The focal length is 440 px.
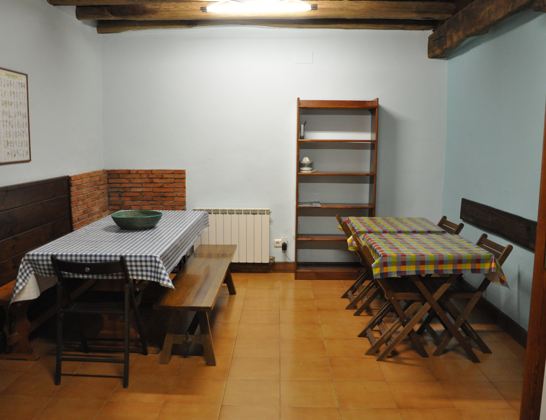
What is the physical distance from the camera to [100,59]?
5.34 meters

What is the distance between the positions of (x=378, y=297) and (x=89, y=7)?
441 cm

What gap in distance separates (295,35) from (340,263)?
9.33 ft

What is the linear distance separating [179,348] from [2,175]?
200 cm

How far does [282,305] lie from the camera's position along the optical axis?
4.49 metres

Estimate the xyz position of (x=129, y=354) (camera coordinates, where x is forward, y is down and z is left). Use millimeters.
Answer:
(3131, 1023, 1019)

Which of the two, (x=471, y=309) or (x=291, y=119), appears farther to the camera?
(x=291, y=119)

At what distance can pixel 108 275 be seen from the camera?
304 centimetres

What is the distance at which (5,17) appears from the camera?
3566 mm

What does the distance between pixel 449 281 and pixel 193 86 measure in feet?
12.2

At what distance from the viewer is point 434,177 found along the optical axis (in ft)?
18.0

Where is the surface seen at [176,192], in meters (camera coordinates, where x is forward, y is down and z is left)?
(5.53, -0.22, 1.21)

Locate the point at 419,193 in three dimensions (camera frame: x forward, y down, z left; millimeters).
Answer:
(5504, -201, -1819)

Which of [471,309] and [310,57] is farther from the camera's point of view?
[310,57]

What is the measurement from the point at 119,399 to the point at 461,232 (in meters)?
3.81

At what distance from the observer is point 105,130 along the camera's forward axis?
5.48 metres

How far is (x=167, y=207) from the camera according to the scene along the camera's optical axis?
5.57 m

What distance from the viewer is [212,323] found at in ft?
13.2

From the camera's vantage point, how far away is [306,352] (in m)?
3.49

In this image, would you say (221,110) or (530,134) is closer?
(530,134)

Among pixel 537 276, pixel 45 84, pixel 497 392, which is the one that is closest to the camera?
pixel 537 276

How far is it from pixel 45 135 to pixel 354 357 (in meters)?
3.44

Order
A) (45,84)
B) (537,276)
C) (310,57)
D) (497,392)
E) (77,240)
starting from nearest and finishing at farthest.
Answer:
(537,276) < (497,392) < (77,240) < (45,84) < (310,57)
